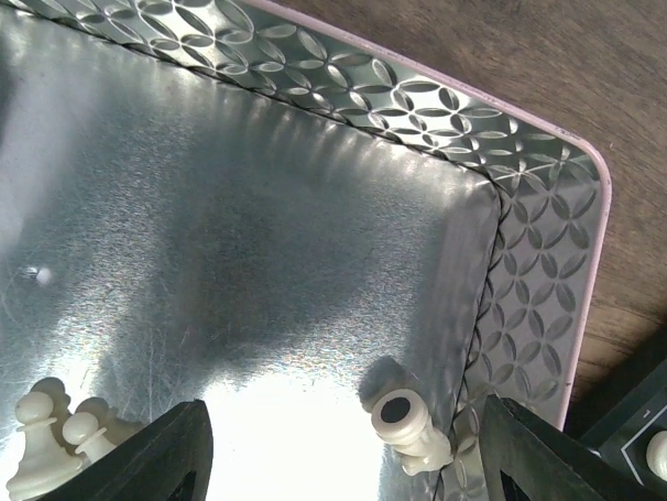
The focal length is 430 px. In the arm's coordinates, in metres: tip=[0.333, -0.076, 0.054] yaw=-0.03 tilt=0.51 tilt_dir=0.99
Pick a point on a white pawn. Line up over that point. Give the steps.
White pawn: pixel (47, 467)
Spot straight below the gripper: (308, 376)
Error right in the picture ≈ -0.070 m
Error up in the picture ≈ -0.016 m
Picture right, in the arm's axes = (cos(yaw), sin(yaw)) = (cos(-0.03), sin(-0.03)) = (1.000, -0.030)
Picture up, in the arm's axes = (-sin(yaw), cos(yaw)) = (0.030, 1.000)
Move = error right · picture right + error up · picture up = -0.070 · (1.000, -0.030) + (-0.016) · (0.030, 1.000) = (-0.070, -0.014) m
Goal = tip + move = (0.333, -0.076) + (-0.070, -0.014) = (0.263, -0.090) m
Length of the move = √((-0.070)² + (-0.014)²) = 0.071 m
Lined up before moving (within 0.02 m)? 0.071 ≥ 0.02, so no
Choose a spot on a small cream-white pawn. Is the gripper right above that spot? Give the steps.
Small cream-white pawn: pixel (402, 421)
Spot straight below the gripper: (308, 376)
Error right in the picture ≈ 0.026 m
Error up in the picture ≈ -0.012 m
Picture right, in the arm's axes = (cos(yaw), sin(yaw)) = (cos(-0.03), sin(-0.03)) = (1.000, -0.030)
Picture up, in the arm's axes = (-sin(yaw), cos(yaw)) = (0.030, 1.000)
Move = error right · picture right + error up · picture up = 0.026 · (1.000, -0.030) + (-0.012) · (0.030, 1.000) = (0.026, -0.013) m
Goal = tip + move = (0.333, -0.076) + (0.026, -0.013) = (0.359, -0.089) m
Length of the move = √(0.026² + (-0.013)²) = 0.029 m
Lined up (within 0.02 m)? 0.029 ≥ 0.02, so no
